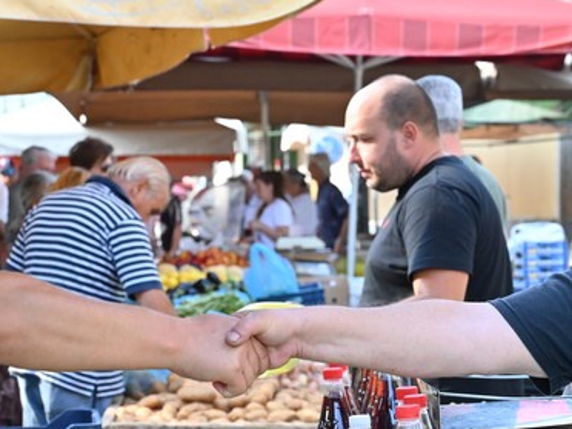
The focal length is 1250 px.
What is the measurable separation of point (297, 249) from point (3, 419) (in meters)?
4.46

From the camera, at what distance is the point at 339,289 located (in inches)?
340

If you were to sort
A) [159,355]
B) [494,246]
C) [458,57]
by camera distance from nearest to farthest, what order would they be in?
1. [159,355]
2. [494,246]
3. [458,57]

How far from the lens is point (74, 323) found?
7.35 ft

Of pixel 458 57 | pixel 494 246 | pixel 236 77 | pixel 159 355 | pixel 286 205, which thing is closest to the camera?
pixel 159 355

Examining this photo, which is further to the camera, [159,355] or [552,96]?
[552,96]

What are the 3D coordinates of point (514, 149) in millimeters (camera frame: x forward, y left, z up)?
(27710, -5046, 1427)

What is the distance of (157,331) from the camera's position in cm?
237

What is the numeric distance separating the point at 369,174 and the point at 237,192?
910cm

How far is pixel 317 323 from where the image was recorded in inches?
104

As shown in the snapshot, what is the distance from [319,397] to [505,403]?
2.55 m

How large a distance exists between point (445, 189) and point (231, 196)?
9.52m

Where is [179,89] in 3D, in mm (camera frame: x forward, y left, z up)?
(9743, 823, 958)

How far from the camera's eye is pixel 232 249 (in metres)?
11.9

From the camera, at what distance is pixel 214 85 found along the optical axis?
382 inches

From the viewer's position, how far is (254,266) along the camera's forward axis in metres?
8.16

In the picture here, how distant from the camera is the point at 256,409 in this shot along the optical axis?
517 cm

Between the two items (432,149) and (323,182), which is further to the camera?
(323,182)

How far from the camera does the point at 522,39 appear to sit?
26.4 feet

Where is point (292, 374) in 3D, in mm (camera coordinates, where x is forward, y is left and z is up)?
(6009, -33, -769)

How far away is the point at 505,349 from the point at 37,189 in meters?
7.06

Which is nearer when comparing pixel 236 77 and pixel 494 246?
pixel 494 246

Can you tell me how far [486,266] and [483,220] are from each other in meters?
0.20
